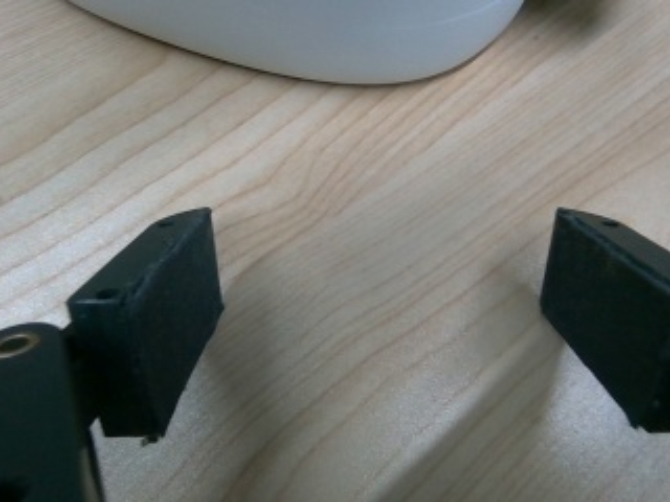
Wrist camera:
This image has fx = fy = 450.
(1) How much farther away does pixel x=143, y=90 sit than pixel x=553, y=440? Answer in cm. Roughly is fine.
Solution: 4
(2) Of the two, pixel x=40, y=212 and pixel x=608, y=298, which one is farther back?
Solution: pixel x=40, y=212
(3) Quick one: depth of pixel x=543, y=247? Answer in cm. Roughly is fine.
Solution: 11
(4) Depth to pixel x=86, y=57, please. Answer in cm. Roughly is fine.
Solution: 13
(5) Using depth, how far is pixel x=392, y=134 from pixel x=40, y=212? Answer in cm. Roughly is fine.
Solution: 9
